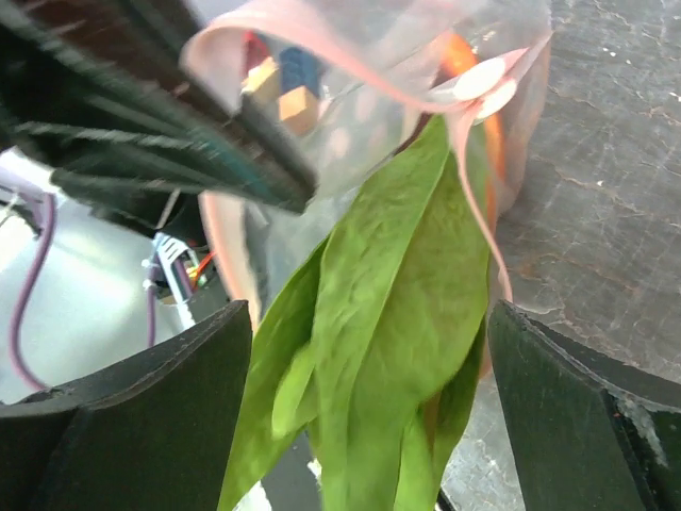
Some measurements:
Operator: Say whether the point at <223, 155> is located less than 0.2 metres from the camera that shot this.
Options: Yes | No
Robot: Yes
Operator: Compute the depth of the point at <426, 352> in camera coordinates.
Options: 0.225 metres | 0.151 metres
Robot: 0.151 metres
Operator: Does the camera see the point at <116, 415> at a greater distance than the point at <653, 183>?
Options: No | Yes
Robot: No
Operator: What's the distance to the point at <582, 191> from the camera position?
Options: 0.162 metres | 0.301 metres
Robot: 0.301 metres
Operator: what depth is the point at <602, 55> at
Options: 0.323 metres | 0.530 metres | 0.869 metres
Robot: 0.323 metres
